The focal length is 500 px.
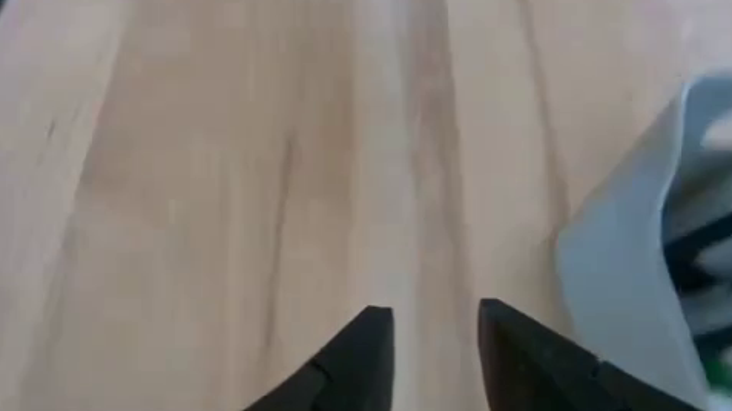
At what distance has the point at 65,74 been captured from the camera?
0.194m

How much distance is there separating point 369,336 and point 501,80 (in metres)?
0.188

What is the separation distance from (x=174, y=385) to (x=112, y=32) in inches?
5.64

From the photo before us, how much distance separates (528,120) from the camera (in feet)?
0.756

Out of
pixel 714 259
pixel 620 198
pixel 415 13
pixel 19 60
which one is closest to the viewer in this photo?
pixel 620 198

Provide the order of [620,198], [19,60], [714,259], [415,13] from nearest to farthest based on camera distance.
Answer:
[620,198] → [714,259] → [19,60] → [415,13]

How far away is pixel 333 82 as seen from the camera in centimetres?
21.8

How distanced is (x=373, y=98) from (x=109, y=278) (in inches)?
4.88

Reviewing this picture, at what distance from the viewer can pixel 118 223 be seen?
17.1 centimetres

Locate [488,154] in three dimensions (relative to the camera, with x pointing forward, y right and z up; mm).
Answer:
(216, 54, 22)

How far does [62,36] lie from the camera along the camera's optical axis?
20.2 cm

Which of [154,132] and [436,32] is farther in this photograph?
[436,32]

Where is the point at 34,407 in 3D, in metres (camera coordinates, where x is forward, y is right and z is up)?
(0.141, -0.094, -0.057)

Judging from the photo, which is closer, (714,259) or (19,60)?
(714,259)

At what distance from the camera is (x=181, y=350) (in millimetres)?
155

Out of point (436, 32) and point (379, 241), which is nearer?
point (379, 241)

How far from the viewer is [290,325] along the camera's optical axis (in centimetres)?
16.5

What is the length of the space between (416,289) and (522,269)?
4.5cm

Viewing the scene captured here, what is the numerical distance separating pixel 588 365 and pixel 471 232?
0.416 feet

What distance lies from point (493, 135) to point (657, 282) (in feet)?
0.375

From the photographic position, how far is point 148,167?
182 millimetres

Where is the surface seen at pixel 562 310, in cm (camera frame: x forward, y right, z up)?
(18.7, 7.6, -4.1)

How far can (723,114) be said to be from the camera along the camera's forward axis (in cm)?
15.5
